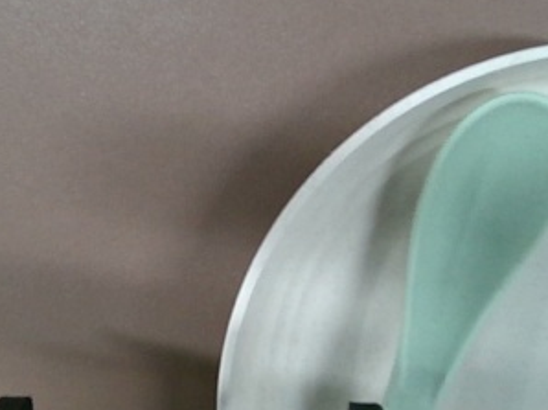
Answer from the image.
### I'd like the distance from the camera to the surface at <43, 236>.
0.209 m

### What's the distance to the surface at <32, 302> from the camera position?
0.213 m

### please estimate depth for the surface at <383, 15>
0.204 m

### Depth estimate for the surface at <251, 381>, please.
0.211 m

### the depth at the surface at <11, 330>?
0.214 m

### What distance separates the surface at <469, 256> from the camera?
0.201 m

